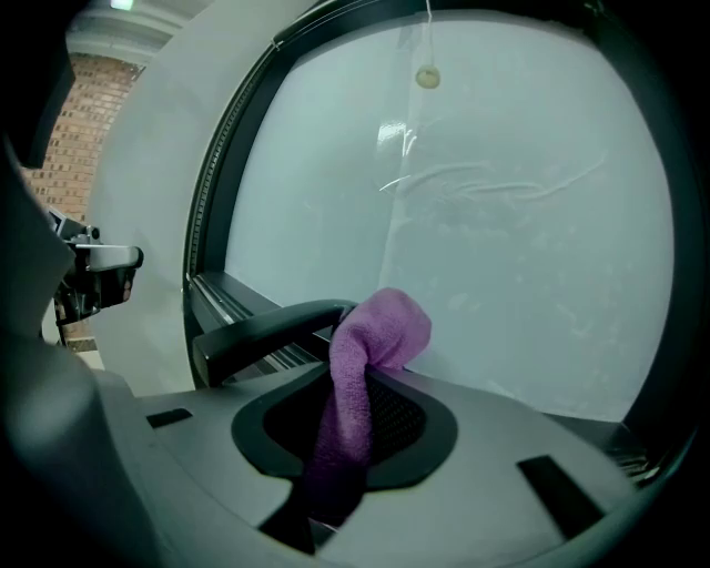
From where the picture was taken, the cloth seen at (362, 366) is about 10.0 centimetres away.
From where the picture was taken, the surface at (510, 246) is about 11.5 centimetres away.
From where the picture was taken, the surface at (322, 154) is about 20.8 centimetres away.
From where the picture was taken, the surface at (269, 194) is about 26.7 centimetres away.
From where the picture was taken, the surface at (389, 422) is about 7.6 centimetres away.
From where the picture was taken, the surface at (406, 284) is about 16.1 centimetres away.
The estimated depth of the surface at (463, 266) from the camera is 13.6 centimetres.
